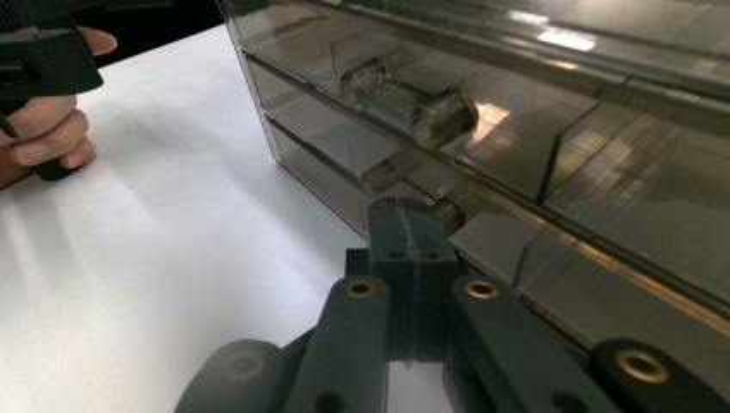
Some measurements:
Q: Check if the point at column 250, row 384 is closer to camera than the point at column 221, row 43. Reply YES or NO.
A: YES
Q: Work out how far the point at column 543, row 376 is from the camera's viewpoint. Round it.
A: about 0.05 m
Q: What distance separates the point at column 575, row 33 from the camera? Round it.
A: about 0.06 m
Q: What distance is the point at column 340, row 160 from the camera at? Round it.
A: about 0.14 m
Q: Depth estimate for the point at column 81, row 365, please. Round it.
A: about 0.15 m
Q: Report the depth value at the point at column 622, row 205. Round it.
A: about 0.07 m
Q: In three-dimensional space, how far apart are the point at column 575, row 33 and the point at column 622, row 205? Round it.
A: about 0.03 m
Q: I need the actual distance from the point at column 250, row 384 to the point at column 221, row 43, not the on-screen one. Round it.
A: about 0.39 m
